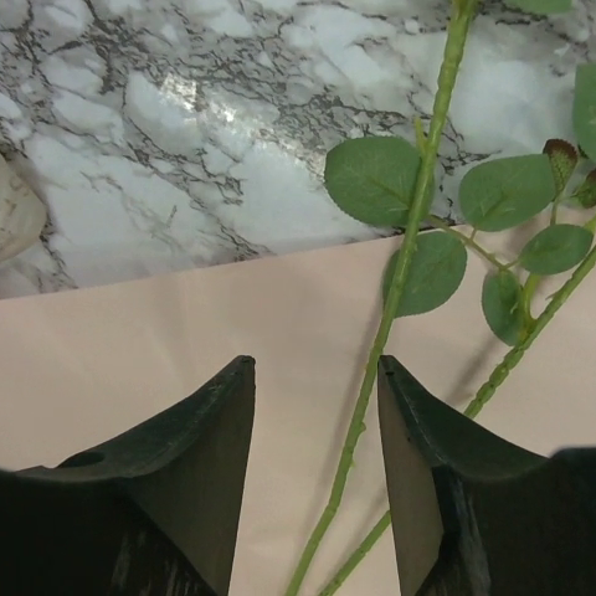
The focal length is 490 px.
Question: If the pale pink paper near 42,375 were pushed directly toward the centre of the photo, which way would it move in the image, right or left?
Answer: right

Question: Which direction, right or left, is a sideways-moving arm going if it passes over the marble near 170,127 before the cream ribbon near 10,217?
Answer: left

Question: Which image half, left or right, should the arm drop a lid in so it shares a side with the cream ribbon near 10,217?
Answer: left

Question: Which piece, right or left, would the leafy green stem near 448,71 land in if the picture were sliced top to bottom at a point between the leafy green stem near 448,71 and the marble near 170,127?
Answer: right

